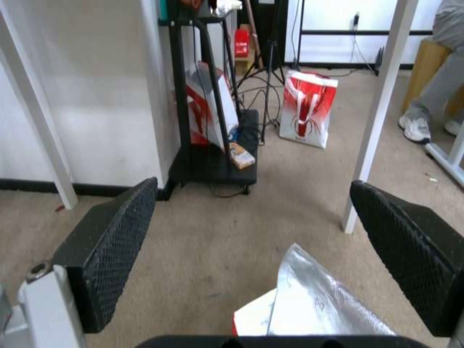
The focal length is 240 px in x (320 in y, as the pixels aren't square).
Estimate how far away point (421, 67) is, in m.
1.588
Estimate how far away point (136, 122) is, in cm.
93.9
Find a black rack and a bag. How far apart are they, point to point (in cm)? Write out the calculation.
Black rack: at (198, 163), depth: about 115.0 cm
Bag: at (308, 92), depth: about 131.0 cm
Offset in the image plane: about 66.4 cm
Depth offset = 131.0 - 115.0 = 16.0 cm
Distance = sqrt(offset in the image plane^2 + depth offset^2) = sqrt(66.4^2 + 16.0^2) = 68.3 cm
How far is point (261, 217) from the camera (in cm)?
100.3
